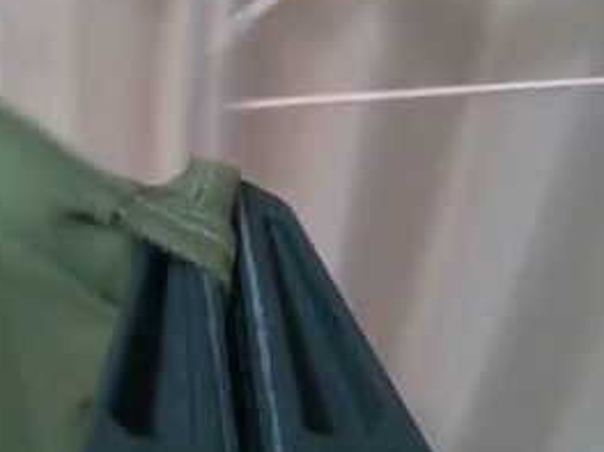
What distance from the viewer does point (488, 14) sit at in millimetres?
694

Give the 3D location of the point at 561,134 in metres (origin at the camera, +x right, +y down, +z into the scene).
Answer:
(0.229, -0.082, 0.725)

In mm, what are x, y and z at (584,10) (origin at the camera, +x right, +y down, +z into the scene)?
(229, -178, 669)

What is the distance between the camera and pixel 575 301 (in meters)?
0.790

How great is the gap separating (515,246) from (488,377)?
169 mm

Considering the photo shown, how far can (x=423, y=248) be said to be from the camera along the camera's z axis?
0.829 metres

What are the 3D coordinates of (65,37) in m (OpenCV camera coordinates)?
(-0.295, -0.238, 0.911)

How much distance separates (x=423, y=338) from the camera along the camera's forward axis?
0.882 metres

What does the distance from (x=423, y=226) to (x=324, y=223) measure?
0.115m

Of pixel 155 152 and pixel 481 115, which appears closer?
pixel 481 115

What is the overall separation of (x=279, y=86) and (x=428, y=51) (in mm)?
159

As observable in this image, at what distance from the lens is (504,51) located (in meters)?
0.703

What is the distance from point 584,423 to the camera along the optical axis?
2.771ft

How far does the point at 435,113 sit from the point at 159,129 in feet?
1.090

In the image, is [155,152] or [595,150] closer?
[595,150]

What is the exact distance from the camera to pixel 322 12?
755 mm

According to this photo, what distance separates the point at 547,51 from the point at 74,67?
54.8 cm

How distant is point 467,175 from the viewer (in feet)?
2.532

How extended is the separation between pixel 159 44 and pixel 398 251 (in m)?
0.354

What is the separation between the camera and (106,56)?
2.900 ft
